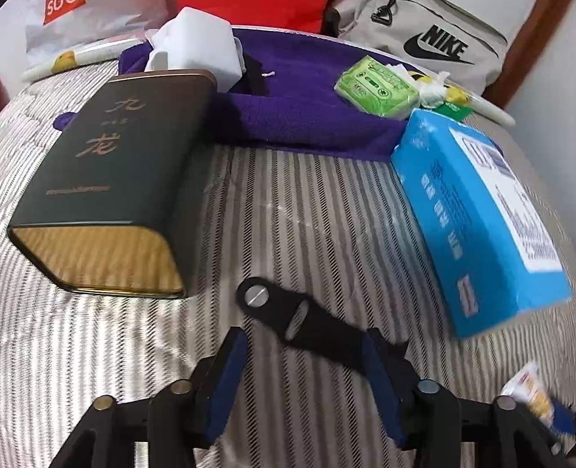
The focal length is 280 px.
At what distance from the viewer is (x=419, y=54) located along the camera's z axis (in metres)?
0.339

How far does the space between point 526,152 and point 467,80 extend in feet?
0.915

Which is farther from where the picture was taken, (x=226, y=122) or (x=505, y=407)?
(x=226, y=122)

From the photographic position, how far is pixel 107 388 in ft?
0.311

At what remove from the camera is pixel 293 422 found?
0.104m

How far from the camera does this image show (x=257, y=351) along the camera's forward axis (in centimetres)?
12.0

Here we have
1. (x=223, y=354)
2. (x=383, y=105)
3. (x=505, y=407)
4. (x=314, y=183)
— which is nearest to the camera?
(x=505, y=407)

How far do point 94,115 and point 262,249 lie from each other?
11.9 cm

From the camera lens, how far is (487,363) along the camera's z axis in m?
0.132

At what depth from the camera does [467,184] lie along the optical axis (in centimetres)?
13.2

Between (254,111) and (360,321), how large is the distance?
0.147m

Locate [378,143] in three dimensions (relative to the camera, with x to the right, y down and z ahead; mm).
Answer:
(71, -73, 203)

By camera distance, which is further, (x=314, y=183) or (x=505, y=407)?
(x=314, y=183)

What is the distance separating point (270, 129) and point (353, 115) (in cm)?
6.0

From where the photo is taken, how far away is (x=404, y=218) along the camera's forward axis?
186 mm

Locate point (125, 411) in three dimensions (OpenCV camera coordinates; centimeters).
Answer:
(-5.4, 5.5, 6.4)

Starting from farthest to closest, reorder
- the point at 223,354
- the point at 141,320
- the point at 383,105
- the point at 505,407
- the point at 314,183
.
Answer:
1. the point at 383,105
2. the point at 314,183
3. the point at 141,320
4. the point at 223,354
5. the point at 505,407

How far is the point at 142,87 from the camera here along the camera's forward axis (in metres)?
0.121

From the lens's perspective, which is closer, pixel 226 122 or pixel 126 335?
pixel 126 335

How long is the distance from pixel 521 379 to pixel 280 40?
41.7 cm

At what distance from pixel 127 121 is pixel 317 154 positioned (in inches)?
5.54

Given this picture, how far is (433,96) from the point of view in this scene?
0.209 metres

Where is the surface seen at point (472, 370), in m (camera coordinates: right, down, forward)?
(0.117, 0.083, 0.129)
